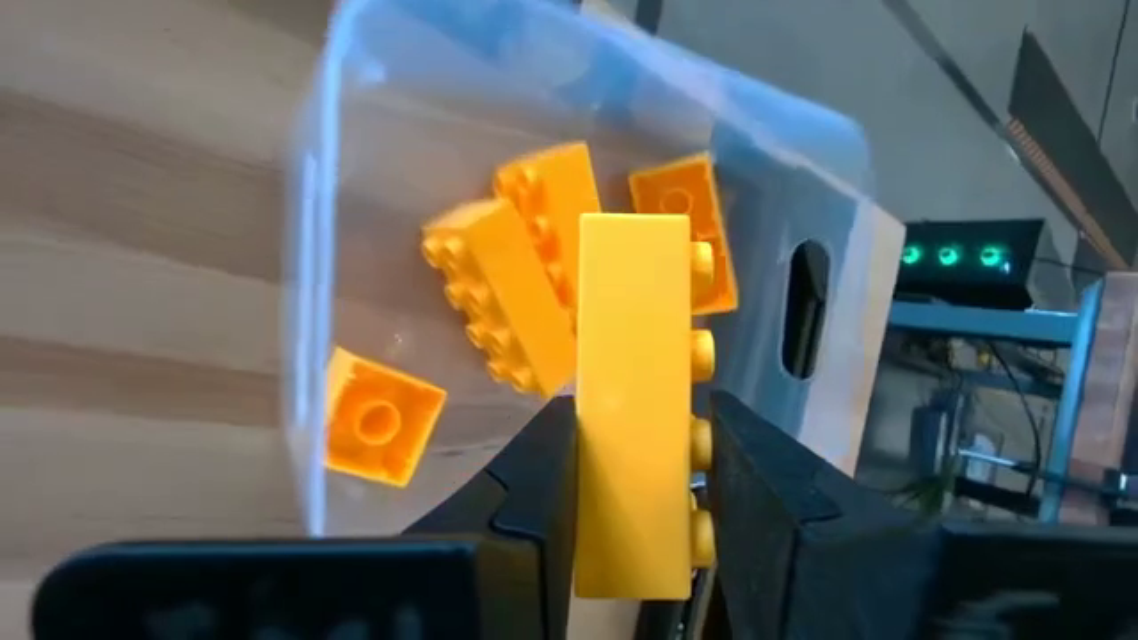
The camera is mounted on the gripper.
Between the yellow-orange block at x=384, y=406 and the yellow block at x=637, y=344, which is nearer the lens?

Should be the yellow block.

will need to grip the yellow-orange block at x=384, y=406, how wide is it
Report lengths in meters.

The yellow-orange block at x=384, y=406: about 0.032 meters.

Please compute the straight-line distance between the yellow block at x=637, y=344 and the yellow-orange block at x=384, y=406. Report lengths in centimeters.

It comes to 10.3 centimeters.

